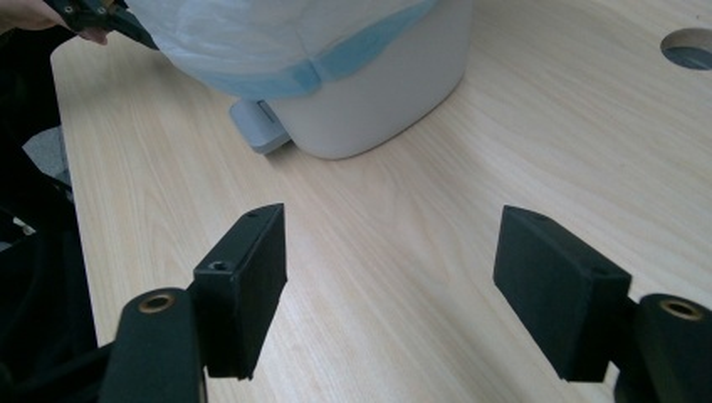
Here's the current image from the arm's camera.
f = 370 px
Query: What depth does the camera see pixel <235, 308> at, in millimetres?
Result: Approx. 70 mm
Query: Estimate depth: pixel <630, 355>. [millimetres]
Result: Approx. 65 mm
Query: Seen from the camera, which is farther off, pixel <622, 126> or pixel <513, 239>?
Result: Pixel <622, 126>
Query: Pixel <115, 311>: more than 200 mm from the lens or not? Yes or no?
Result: Yes
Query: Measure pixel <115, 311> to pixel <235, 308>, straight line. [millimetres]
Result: Approx. 277 mm
